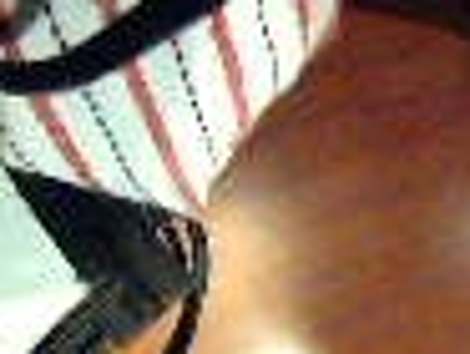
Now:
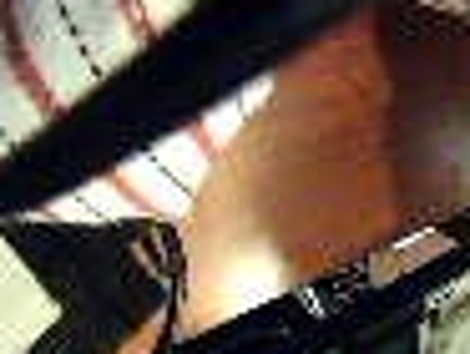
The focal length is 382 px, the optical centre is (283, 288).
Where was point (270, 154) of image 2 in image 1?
[320, 273]
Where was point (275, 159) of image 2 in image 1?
[328, 279]
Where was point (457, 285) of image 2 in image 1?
out of view
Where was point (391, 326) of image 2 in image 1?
out of view
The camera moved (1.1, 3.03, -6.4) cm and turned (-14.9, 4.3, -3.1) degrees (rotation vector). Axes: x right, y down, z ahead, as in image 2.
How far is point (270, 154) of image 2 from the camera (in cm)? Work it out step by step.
Match in image 1: (320, 273)
Lens distortion: small
With the camera's turn undone = (320, 273) rotated by (14.9, -4.3, 3.1) degrees = (296, 172)
Shift in x = 296 - 270 = 26 px
Pixels from centre = 296 - 283 = 13 px
Depth = (focal length × move right - pixels from centre × move ahead) / shift = (382 × 1.1 - 13 × (-6.4)) / 26 = (420.2 - (-83.2)) / 26 = 503.4 / 26 = 19.4 cm
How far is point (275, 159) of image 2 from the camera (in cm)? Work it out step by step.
Match in image 1: (328, 279)
Lens distortion: small
With the camera's turn undone = (328, 279) rotated by (14.9, -4.3, 3.1) degrees = (303, 179)
Shift in x = 303 - 275 = 28 px
Pixels from centre = 303 - 283 = 20 px
Depth = (focal length × move right - pixels from centre × move ahead) / shift = (382 × 1.1 - 20 × (-6.4)) / 28 = (420.2 - (-128)) / 28 = 548.2 / 28 = 19.6 cm
